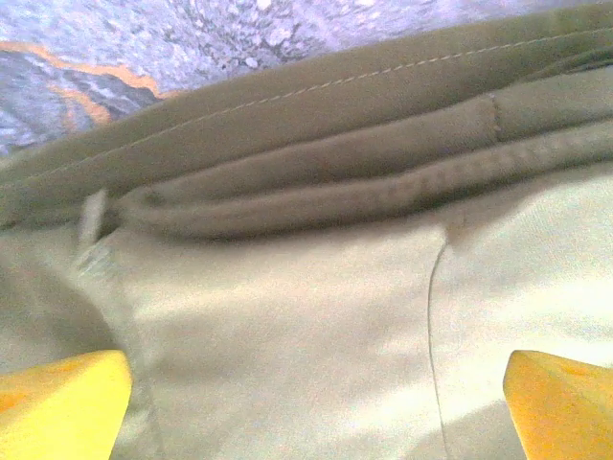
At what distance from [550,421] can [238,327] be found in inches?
2.99

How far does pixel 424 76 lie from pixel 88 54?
82mm

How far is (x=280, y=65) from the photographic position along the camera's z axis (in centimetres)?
9.2

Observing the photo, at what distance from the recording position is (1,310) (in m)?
0.094

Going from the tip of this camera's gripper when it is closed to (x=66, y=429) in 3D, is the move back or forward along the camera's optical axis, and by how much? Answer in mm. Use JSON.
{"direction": "back", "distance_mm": 21}

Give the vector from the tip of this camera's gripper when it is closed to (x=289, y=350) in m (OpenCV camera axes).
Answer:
(-0.008, 0.000, 0.016)

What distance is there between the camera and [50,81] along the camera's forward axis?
0.086m

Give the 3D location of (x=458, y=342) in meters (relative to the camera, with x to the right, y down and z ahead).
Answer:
(0.047, 0.036, 0.120)

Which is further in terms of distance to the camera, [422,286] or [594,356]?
[594,356]

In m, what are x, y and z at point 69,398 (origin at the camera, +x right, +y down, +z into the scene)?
(-0.047, 0.033, 0.072)

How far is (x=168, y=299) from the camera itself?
97mm

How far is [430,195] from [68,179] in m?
0.093

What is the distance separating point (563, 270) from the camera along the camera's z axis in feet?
0.388

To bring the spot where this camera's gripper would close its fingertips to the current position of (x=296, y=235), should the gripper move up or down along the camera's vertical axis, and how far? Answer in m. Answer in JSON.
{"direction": "up", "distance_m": 0.034}

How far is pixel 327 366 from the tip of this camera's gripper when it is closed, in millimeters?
22

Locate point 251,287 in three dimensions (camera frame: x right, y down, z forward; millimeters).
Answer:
(-16, 15, 101)

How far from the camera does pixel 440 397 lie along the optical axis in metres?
0.127

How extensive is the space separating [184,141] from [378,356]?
84 millimetres

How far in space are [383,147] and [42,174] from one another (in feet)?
0.285

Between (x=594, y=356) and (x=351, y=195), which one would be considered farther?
(x=594, y=356)

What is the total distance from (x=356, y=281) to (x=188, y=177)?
0.053 meters

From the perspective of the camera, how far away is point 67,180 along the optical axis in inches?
3.61

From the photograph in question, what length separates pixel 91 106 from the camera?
0.293 ft

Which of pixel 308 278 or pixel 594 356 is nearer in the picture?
pixel 308 278

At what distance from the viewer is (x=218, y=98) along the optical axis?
0.093 m
